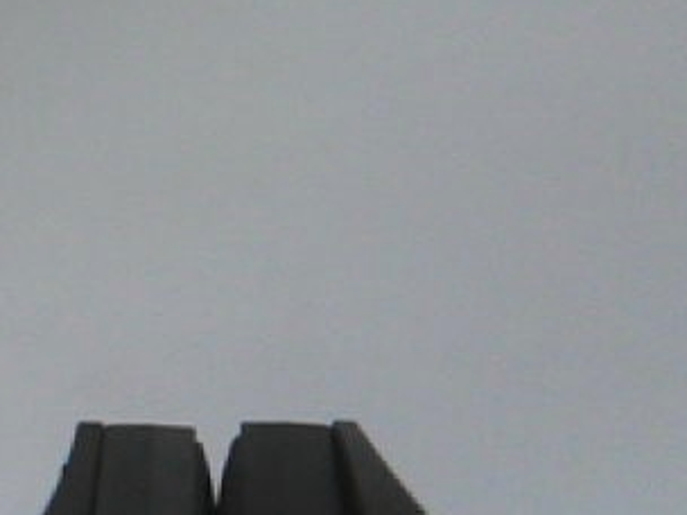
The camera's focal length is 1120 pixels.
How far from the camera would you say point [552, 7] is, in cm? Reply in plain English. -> Point [552, 7] is at a depth of 218.6 centimetres.
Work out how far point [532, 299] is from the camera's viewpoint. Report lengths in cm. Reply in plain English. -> In camera coordinates, point [532, 299] has a depth of 152.2 centimetres.
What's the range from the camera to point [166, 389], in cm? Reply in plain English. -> The range from the camera to point [166, 389] is 135.2 centimetres.
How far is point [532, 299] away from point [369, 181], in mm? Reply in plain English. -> In the real scene, point [532, 299] and point [369, 181] are separated by 328 millimetres, point to point.
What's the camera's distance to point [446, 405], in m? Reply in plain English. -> Point [446, 405] lies at roughly 1.364 metres from the camera.
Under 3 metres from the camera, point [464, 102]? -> Yes
